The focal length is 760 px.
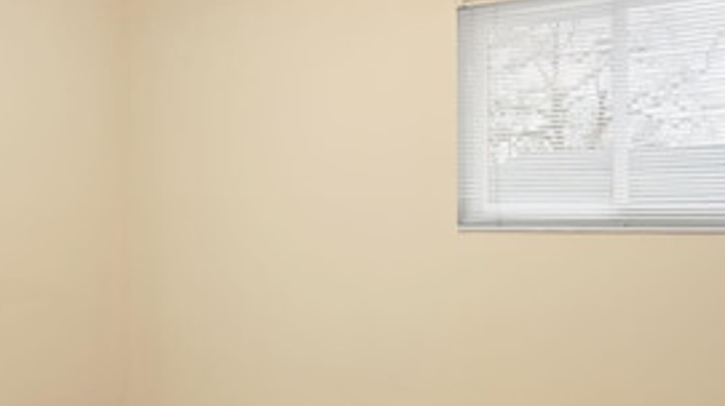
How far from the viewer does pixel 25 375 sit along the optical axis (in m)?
4.01

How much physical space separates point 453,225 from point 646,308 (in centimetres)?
92

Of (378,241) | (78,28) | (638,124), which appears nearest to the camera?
(638,124)

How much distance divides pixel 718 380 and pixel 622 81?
1.24 metres

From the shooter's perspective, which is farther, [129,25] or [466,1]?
[129,25]

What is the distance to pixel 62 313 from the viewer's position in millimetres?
4207

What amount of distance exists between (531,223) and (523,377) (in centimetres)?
67

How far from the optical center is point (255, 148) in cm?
406

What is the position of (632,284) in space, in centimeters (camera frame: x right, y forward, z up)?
(109, 297, -33)

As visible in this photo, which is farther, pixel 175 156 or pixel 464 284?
pixel 175 156

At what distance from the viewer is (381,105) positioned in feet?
12.0

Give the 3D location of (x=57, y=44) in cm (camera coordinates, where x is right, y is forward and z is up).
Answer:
(-162, 421, 85)

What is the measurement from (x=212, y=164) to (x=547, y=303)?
2016 mm

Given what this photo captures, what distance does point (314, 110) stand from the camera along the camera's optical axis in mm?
3860

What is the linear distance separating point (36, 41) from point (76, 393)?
1904 millimetres

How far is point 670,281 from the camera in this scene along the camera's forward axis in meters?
2.90

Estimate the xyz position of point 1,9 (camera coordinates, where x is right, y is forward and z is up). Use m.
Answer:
(-1.78, 3.94, 0.96)

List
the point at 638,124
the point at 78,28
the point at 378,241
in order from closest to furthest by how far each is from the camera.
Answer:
the point at 638,124 < the point at 378,241 < the point at 78,28

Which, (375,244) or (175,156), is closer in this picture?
(375,244)

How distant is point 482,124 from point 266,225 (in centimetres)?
130

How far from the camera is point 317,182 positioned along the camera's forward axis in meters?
3.84

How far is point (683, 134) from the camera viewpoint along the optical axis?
291 centimetres

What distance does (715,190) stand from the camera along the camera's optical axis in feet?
9.33
